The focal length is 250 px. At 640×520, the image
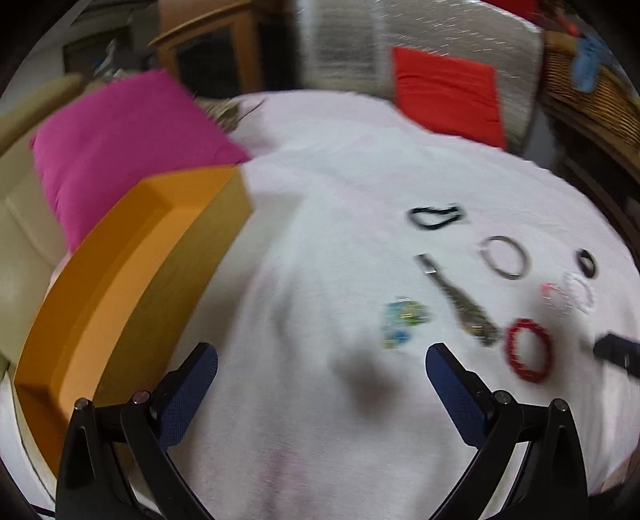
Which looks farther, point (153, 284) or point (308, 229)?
point (308, 229)

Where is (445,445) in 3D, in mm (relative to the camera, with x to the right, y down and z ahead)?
(88, 119, 122)

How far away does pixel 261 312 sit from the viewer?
0.199 metres

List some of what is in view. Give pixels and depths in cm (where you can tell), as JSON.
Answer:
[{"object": "magenta cushion", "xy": [124, 136]}, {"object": "grey necklace strip", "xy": [460, 300]}, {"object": "red cushion", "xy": [446, 96], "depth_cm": 55.5}, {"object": "open orange box", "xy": [132, 272], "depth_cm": 24.1}, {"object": "black cord", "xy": [435, 216]}, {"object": "silver bangle", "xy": [505, 256]}]

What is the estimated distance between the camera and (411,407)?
0.143 m

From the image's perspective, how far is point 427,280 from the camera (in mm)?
214

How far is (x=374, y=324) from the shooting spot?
0.187 m

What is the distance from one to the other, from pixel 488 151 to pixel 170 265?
68.9 cm

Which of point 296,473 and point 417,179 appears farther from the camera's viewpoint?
point 417,179

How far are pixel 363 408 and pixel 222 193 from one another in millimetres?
224

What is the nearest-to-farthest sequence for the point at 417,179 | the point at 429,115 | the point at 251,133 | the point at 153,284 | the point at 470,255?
the point at 153,284 → the point at 470,255 → the point at 417,179 → the point at 251,133 → the point at 429,115

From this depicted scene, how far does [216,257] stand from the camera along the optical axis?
230 mm

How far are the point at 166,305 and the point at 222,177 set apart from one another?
162 mm

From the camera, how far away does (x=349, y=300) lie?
0.203m

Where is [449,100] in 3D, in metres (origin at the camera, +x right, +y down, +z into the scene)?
(0.420, -0.553, 0.555)

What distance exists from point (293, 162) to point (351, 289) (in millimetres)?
279

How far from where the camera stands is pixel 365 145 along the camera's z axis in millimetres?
430

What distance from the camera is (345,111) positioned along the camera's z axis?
469mm
